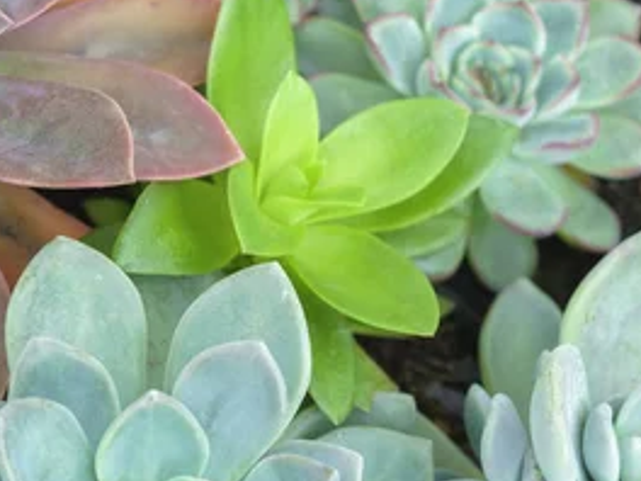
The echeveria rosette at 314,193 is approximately 0.078 m in width.
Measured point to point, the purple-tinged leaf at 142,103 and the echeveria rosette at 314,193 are 0.041 m apart.
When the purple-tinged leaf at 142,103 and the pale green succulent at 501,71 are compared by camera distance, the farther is the pale green succulent.
